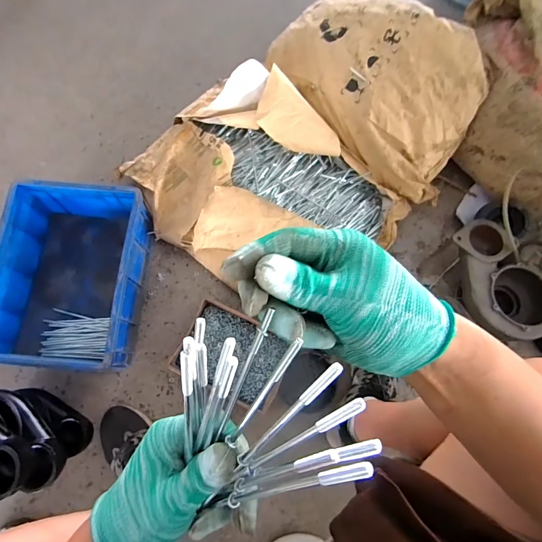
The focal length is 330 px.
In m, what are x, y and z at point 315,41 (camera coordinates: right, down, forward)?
(0.108, -0.573, 0.822)

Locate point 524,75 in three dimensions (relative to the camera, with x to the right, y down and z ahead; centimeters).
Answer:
(55.8, -43.2, 75.0)

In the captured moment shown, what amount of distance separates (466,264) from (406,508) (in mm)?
590

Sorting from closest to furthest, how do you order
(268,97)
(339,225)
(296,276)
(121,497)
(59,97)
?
(296,276) < (121,497) < (268,97) < (339,225) < (59,97)

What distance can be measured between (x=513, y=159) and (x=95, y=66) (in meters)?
1.222

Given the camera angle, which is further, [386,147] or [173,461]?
[386,147]

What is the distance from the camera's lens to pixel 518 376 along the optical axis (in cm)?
22.9

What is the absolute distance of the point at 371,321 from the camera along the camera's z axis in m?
0.200

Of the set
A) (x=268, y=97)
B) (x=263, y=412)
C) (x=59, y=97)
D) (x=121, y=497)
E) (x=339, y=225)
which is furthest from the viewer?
(x=59, y=97)

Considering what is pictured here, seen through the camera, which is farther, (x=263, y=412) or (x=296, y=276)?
(x=263, y=412)

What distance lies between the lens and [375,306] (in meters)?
0.200

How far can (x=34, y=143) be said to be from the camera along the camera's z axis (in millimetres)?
896

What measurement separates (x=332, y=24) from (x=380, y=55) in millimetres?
149

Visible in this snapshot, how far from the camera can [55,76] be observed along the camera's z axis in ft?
3.172

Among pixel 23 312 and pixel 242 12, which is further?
pixel 242 12

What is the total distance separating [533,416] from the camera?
0.223 m

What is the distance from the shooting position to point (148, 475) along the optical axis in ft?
0.767

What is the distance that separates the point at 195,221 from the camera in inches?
30.25

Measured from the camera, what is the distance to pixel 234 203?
0.761 meters

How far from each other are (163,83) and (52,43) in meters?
0.379

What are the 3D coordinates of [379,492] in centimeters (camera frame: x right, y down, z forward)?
(13.3, 27.2, 40.9)

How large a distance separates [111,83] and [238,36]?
1.488ft

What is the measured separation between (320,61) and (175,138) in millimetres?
411
